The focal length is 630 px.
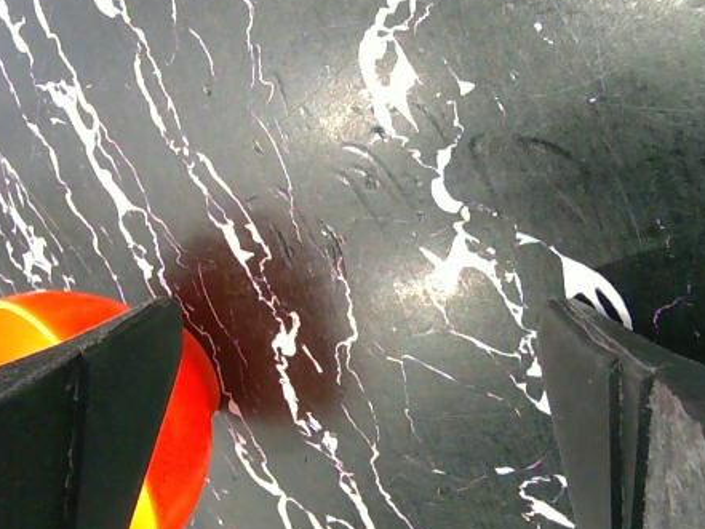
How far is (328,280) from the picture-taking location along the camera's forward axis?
7.80 inches

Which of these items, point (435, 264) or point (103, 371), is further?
point (435, 264)

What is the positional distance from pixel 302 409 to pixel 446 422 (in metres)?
0.065

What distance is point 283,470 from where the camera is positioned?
258 millimetres

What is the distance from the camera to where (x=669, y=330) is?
133 mm

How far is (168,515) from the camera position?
0.713ft

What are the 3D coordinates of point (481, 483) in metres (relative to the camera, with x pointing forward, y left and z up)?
(0.189, -0.039, -0.066)

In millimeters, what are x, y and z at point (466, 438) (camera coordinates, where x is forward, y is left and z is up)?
(186, -34, -51)

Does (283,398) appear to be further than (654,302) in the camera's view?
Yes

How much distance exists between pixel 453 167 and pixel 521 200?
0.019m

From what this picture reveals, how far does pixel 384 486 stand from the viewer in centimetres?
21.9

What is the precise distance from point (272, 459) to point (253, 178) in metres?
0.121

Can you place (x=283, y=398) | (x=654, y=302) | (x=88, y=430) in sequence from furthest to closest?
(x=283, y=398) → (x=654, y=302) → (x=88, y=430)

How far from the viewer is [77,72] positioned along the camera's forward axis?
246mm

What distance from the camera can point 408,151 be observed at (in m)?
0.160

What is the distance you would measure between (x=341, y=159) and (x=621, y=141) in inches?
3.05

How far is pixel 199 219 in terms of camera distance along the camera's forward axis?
0.230m

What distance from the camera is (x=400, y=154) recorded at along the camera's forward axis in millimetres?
162

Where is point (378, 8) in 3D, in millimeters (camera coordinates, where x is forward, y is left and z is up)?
(150, -6, 62)

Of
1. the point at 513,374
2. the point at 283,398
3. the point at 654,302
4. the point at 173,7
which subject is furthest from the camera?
the point at 283,398

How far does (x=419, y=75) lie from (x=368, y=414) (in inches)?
4.47

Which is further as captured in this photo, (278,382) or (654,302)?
(278,382)

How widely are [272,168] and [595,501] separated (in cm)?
13.1
